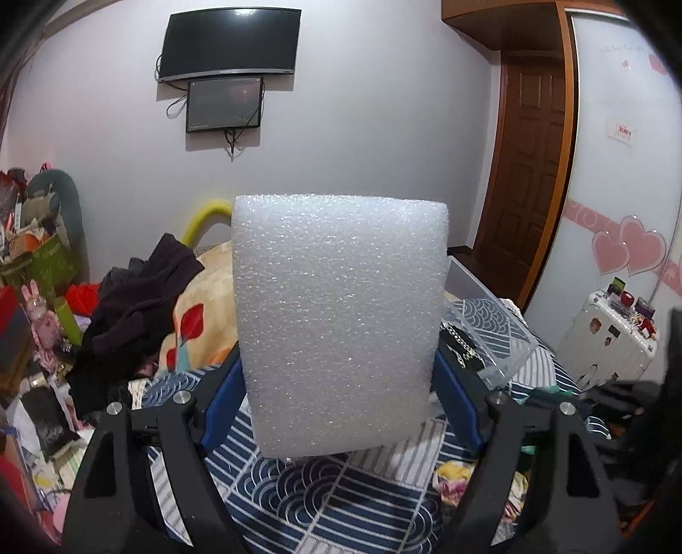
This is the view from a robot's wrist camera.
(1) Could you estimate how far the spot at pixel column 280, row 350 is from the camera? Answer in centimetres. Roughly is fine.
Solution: I'd say 9 centimetres.
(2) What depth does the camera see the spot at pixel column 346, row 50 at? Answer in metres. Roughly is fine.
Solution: The camera is 1.09 metres from the spot at pixel column 346, row 50.
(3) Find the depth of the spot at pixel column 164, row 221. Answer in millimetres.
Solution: Looks like 1196 millimetres.
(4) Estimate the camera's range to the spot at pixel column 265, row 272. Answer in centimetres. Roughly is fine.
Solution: Estimated at 8 centimetres.
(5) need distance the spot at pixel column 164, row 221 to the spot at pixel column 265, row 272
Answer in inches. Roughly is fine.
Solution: 59 inches or so.
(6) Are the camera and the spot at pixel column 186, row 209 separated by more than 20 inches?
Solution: yes
